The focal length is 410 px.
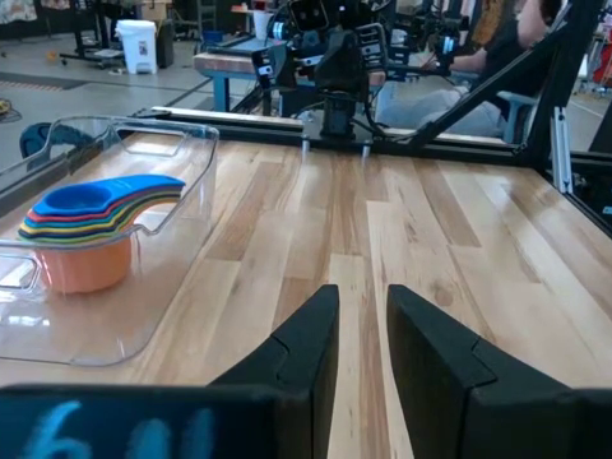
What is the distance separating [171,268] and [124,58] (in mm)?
4867

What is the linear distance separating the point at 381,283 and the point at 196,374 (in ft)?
0.622

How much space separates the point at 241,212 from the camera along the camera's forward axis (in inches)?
20.19

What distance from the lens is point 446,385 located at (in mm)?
66

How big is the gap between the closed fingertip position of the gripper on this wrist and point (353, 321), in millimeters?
250

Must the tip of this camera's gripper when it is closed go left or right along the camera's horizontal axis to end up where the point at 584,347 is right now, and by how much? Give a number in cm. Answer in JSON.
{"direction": "right", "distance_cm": 22.0}

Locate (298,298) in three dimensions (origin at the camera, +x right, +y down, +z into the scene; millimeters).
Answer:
(-6, 63, 373)

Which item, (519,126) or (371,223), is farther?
(519,126)

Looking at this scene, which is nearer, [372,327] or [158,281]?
[372,327]

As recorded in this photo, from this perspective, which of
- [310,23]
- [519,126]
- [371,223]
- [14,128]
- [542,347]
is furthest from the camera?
[14,128]

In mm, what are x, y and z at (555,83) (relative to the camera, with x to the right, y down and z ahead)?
(420, -246, 669)

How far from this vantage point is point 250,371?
62 mm

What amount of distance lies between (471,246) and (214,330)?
0.305 metres

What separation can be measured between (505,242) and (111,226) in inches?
16.65

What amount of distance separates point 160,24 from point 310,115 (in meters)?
4.526

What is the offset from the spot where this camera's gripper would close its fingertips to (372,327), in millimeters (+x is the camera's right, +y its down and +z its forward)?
(40, 62, 236)

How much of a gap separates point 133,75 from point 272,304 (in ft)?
16.002

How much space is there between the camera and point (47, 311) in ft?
1.125

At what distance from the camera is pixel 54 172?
0.550 meters

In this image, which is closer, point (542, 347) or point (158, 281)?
point (542, 347)

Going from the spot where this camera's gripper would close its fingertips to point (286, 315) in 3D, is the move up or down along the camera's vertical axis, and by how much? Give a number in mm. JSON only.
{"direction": "down", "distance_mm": 53}

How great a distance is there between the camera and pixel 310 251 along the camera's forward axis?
1.456ft

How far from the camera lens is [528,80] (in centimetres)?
70.8

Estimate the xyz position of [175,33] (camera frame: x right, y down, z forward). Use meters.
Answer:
(-1.552, -2.334, 5.016)

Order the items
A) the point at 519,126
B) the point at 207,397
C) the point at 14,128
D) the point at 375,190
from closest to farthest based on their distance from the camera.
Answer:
the point at 207,397
the point at 375,190
the point at 519,126
the point at 14,128

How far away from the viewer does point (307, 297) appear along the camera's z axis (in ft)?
1.231

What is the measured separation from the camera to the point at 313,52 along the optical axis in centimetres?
55.7
